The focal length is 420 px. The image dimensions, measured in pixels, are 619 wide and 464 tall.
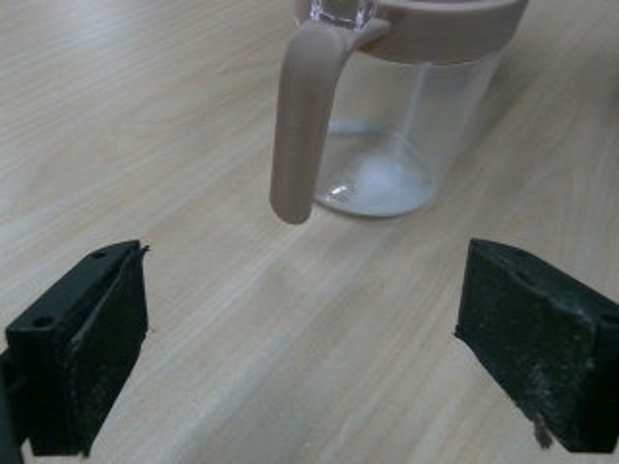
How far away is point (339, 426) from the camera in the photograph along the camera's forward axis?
13.6cm

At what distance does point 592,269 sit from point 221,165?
0.173 meters

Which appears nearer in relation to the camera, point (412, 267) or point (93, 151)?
point (412, 267)

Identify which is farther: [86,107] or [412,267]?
[86,107]

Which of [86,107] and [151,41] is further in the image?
[151,41]

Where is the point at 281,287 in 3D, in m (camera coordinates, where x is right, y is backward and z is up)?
(-0.012, -0.168, -0.022)

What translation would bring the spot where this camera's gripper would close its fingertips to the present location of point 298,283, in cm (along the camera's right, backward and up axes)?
(-0.4, -5.6, -1.3)

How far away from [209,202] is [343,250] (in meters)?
0.066

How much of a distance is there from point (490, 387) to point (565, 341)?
92mm

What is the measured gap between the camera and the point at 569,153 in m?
0.240

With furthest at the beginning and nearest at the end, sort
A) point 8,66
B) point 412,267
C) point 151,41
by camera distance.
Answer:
point 151,41 → point 8,66 → point 412,267

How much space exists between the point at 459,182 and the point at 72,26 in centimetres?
29.2

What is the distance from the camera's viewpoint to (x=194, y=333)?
5.96 inches

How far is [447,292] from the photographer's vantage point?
174 mm

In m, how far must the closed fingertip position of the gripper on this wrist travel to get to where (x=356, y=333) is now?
0.057

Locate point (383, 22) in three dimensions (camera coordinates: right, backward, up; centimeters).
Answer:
(2.2, -12.5, 6.2)

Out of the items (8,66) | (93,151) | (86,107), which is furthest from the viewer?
(8,66)

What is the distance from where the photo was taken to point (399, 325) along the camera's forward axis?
162 millimetres

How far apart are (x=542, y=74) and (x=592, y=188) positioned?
113 mm

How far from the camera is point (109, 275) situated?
0.255 feet

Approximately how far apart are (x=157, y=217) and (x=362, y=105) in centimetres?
10.1

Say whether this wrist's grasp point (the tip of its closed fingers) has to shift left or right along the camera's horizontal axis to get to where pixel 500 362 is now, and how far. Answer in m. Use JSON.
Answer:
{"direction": "right", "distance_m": 0.038}

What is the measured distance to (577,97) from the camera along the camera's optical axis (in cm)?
28.0

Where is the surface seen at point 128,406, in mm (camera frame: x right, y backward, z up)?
(-59, -132, -58)

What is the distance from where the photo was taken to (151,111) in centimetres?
23.5

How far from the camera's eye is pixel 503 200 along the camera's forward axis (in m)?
0.212

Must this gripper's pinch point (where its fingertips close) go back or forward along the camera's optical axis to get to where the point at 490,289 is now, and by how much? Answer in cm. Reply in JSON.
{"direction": "back", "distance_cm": 2.8}
